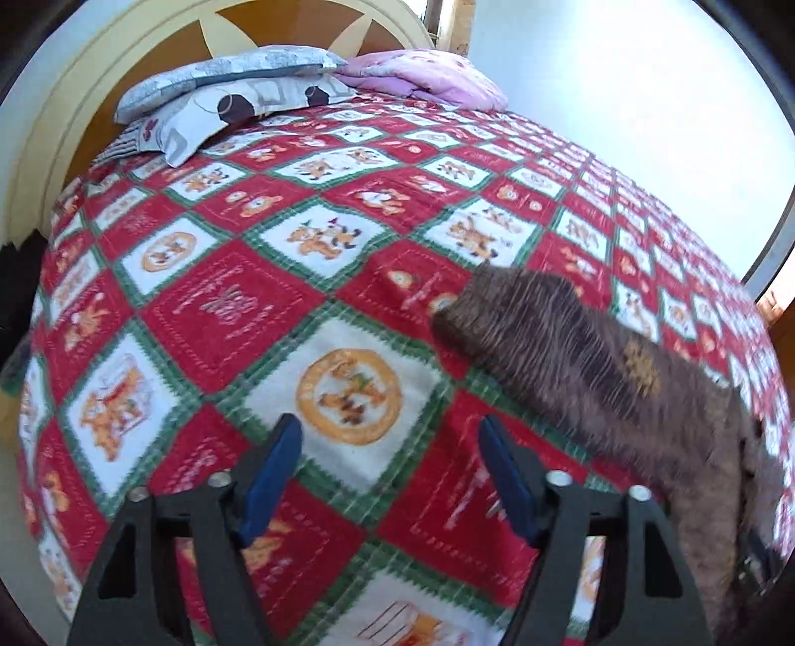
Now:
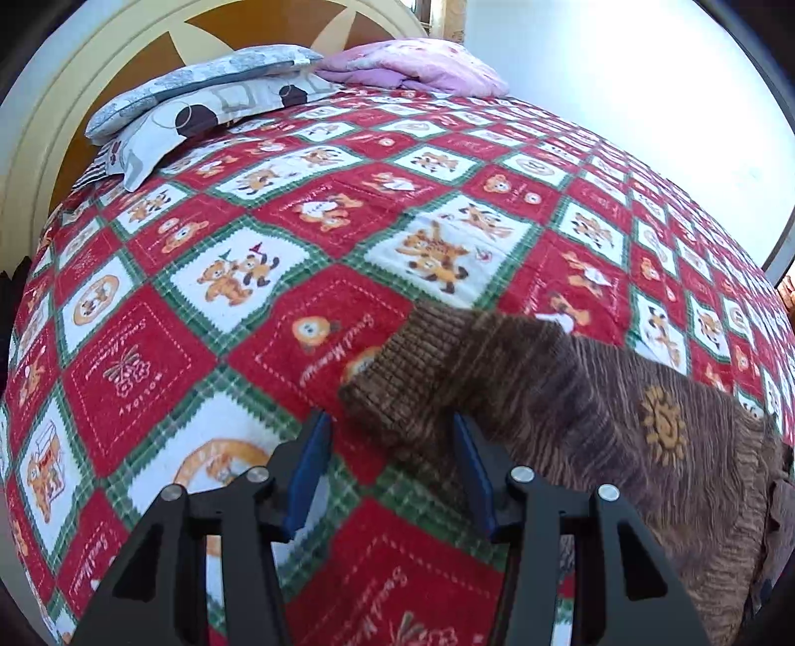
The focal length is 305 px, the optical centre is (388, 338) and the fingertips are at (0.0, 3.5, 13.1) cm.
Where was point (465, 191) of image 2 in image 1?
[484, 196]
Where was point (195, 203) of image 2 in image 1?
[257, 181]
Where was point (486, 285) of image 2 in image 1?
[511, 263]
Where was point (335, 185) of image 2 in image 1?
[385, 181]
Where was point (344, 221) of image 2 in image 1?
[400, 209]
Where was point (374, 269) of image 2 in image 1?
[432, 245]
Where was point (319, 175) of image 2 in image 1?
[369, 171]
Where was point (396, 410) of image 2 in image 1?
[475, 327]
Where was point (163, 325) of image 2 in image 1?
[263, 270]
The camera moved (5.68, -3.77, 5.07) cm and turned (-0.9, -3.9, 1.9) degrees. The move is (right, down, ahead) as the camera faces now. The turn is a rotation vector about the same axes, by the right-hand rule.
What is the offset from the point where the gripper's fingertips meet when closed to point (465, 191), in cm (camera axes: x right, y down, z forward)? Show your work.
Match in image 1: (484, 196)
Lens distortion: too large to triangulate
Depth by eye ~ 25.8 cm
Right of the camera ~ 7.3 cm
Down from the camera ~ -14.0 cm
From the fingertips = (right, down, depth) - fingertips = (7.3, -14.0, 25.8) - (0.0, 3.5, 13.1) = (7.3, -17.5, 12.7) cm
If I closed now, would that point be between the fingertips? no
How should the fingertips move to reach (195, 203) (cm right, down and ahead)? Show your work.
Match in image 1: (257, 181)
Lens distortion: too large to triangulate
Depth by eye ~ 21.9 cm
Right of the camera ~ -17.9 cm
Down from the camera ~ -12.5 cm
From the fingertips = (right, down, depth) - fingertips = (-17.9, -12.5, 21.9) - (0.0, 3.5, 13.1) = (-17.9, -16.0, 8.8) cm
If I closed now, would that point be between the fingertips? no
